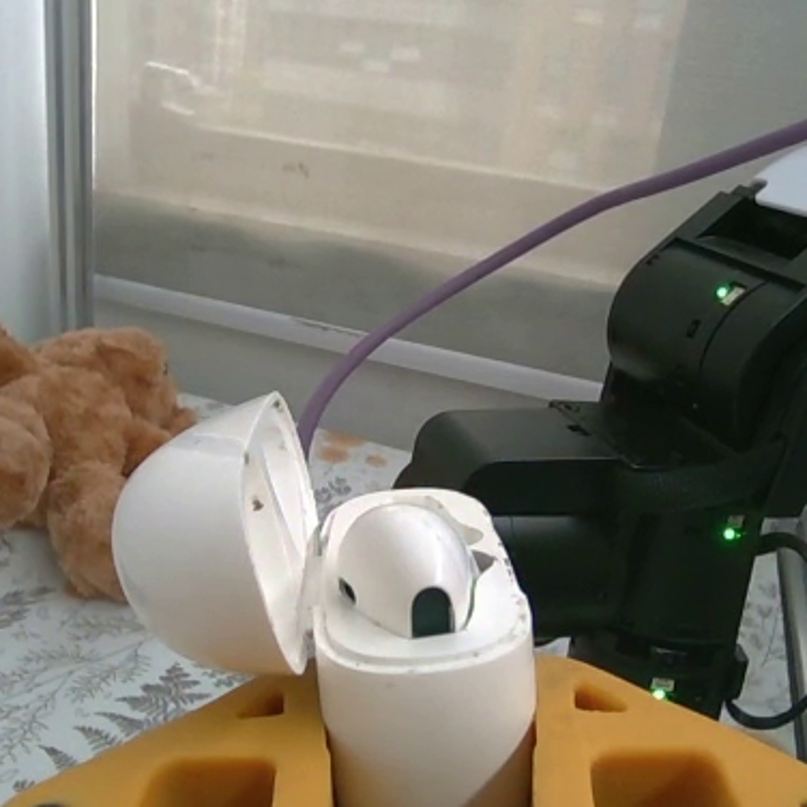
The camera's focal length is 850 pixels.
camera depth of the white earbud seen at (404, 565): 7.4 cm
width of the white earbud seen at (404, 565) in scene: 1.3 cm
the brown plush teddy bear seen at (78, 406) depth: 58.9 cm
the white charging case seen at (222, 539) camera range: 7.2 cm
